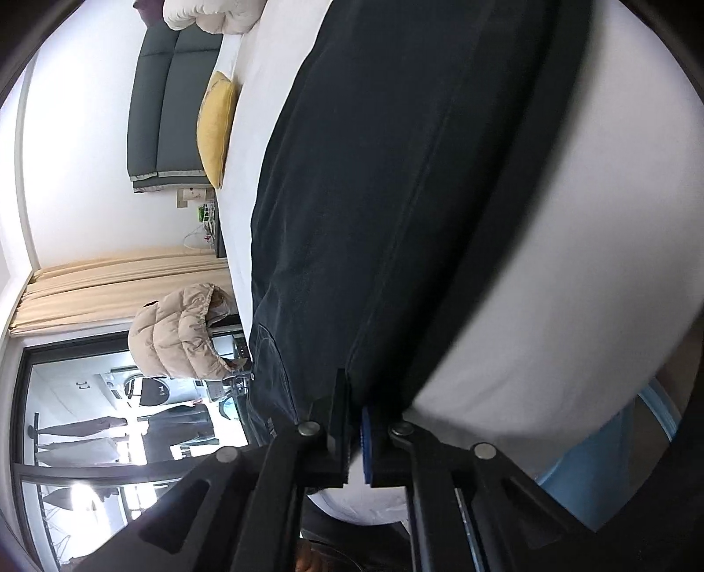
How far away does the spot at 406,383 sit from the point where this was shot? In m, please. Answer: 0.111 meters.
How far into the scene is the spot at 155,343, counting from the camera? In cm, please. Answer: 111.0 centimeters.
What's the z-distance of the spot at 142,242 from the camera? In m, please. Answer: 1.713 meters.
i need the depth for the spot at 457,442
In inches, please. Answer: 3.6 inches.
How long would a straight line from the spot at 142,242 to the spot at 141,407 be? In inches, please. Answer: 62.0 inches.
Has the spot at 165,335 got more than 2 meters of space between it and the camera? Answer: No.
